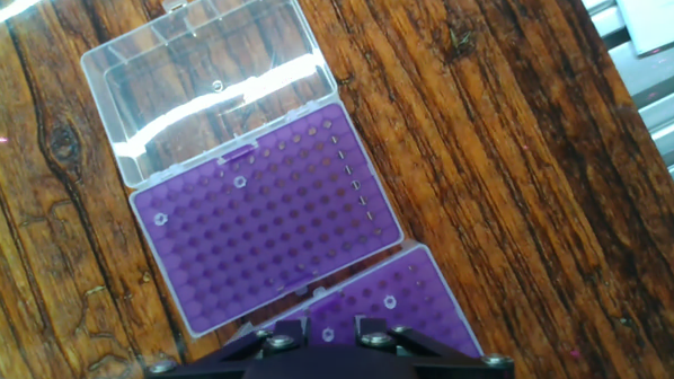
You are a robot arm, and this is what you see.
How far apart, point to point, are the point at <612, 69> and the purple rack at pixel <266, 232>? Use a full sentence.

The real-world distance between the point at <612, 69> and the purple rack at pixel <266, 232> is approximately 22.7 cm.

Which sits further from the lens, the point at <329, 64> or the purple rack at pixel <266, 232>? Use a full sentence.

For the purple rack at pixel <266, 232> versus the point at <329, 64>, the deeper object is the point at <329, 64>.

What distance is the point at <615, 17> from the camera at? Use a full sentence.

From where the picture was taken, the point at <615, 17> is about 30.6 cm away.

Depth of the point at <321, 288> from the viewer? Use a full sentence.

The distance between the lens and the point at <321, 288> is 26.5 cm.

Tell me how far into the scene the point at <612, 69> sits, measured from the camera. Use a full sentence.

The estimated depth of the point at <612, 69> from the camera is 30.6 cm.

